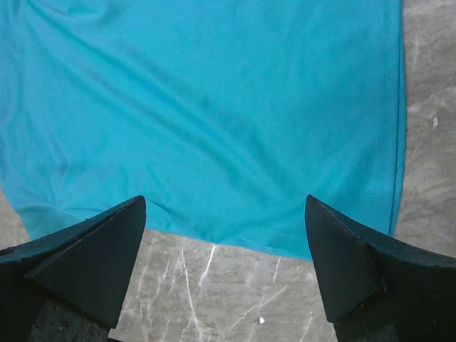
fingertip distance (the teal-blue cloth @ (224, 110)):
0.18 m
